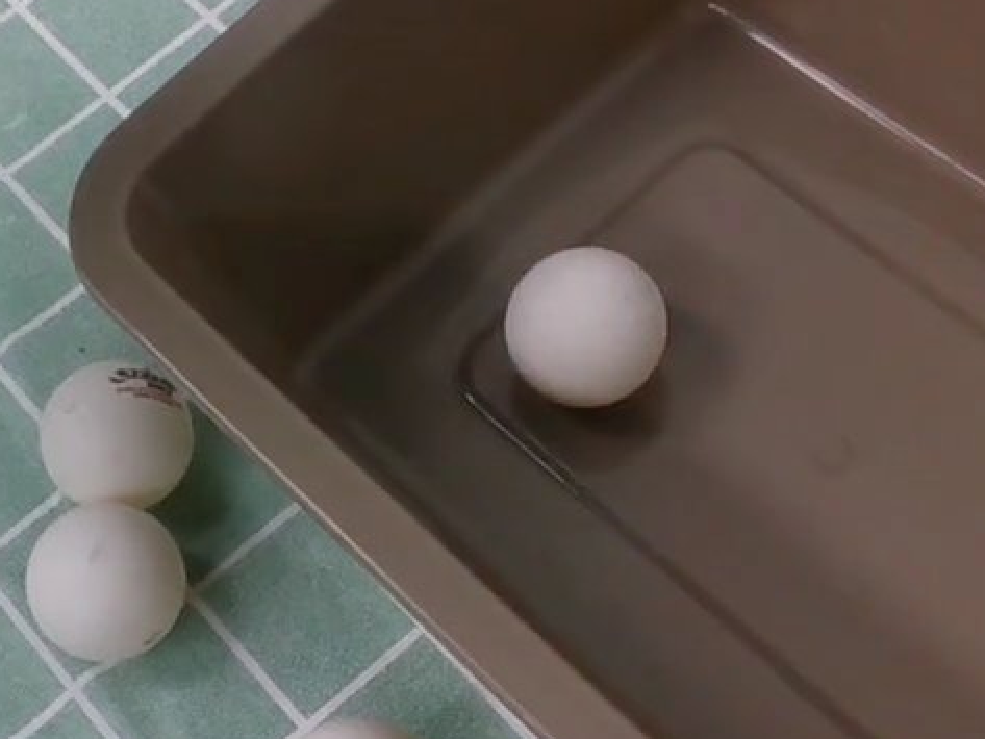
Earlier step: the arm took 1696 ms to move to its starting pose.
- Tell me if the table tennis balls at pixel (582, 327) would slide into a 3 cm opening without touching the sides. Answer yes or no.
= No.
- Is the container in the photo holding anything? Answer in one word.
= Yes
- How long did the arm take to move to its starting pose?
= The arm took 1696 ms to move to its starting pose.
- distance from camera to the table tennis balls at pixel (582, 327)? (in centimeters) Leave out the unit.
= 47
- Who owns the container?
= Can't tell from the photo
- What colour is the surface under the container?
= Green with white lines
